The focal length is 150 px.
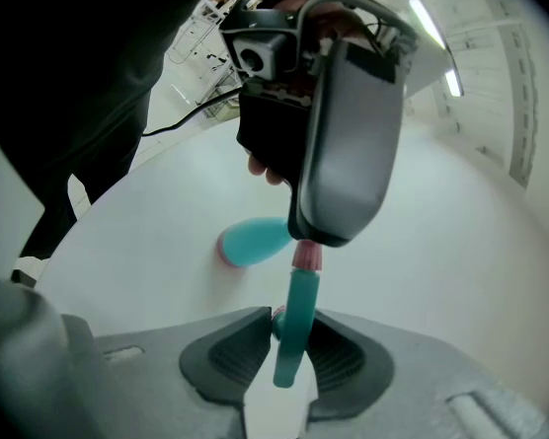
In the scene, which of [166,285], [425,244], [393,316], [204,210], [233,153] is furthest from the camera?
[425,244]

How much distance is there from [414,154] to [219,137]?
8.084 ft

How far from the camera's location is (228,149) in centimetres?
35.4

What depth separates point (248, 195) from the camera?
362mm

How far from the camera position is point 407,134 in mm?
1651

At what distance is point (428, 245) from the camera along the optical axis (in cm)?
79.4

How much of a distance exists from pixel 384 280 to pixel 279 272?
99.5 centimetres

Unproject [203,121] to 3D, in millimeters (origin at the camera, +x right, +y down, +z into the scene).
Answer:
(-707, -969, 1306)

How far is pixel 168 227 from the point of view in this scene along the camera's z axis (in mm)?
205

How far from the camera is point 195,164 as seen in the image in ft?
0.89

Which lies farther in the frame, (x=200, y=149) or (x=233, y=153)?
(x=233, y=153)

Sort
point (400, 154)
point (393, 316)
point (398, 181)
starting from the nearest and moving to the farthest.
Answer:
point (393, 316) < point (398, 181) < point (400, 154)

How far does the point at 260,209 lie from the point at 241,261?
0.17 metres

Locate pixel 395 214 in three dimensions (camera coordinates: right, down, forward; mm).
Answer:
(1149, -69, 1173)

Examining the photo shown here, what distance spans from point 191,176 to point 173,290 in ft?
0.64

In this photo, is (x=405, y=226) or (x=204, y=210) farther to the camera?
(x=405, y=226)

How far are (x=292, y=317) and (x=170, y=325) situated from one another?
0.20m

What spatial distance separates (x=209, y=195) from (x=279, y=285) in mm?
255

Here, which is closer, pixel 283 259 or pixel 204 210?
pixel 204 210

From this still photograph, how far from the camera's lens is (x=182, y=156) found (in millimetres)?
255

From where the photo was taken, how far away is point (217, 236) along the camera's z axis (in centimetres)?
26.4

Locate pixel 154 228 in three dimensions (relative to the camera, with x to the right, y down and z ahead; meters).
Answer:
(-0.174, 0.010, 0.189)

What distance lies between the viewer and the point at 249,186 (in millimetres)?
373
